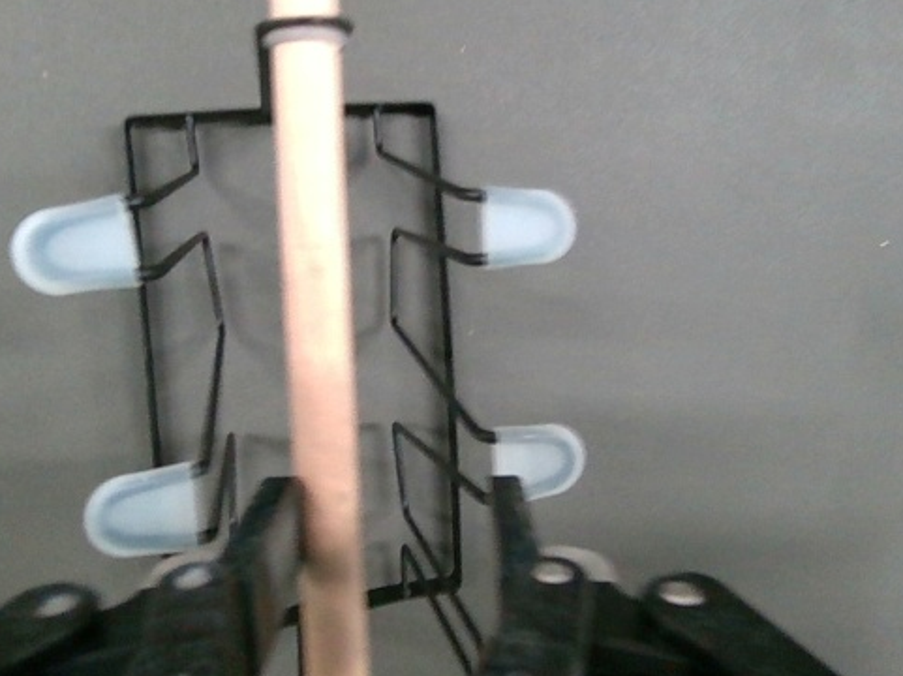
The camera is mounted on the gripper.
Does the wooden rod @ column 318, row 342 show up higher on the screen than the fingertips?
yes
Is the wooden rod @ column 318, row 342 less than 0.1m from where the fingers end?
yes
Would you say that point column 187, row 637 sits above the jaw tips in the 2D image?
no
